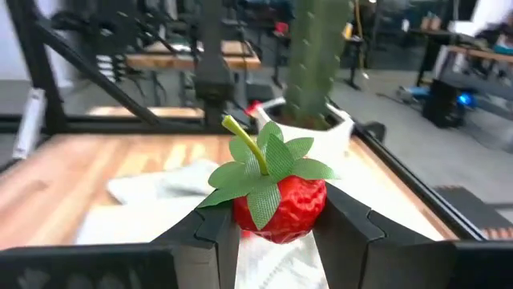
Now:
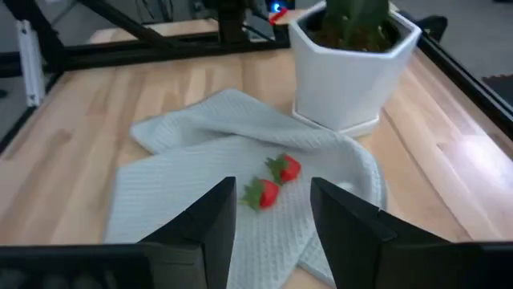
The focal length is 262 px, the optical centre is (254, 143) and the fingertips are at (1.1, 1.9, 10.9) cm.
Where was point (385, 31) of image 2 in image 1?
[329, 121]
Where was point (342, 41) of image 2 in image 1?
[295, 122]
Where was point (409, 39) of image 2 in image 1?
[343, 125]
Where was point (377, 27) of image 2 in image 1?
[320, 116]
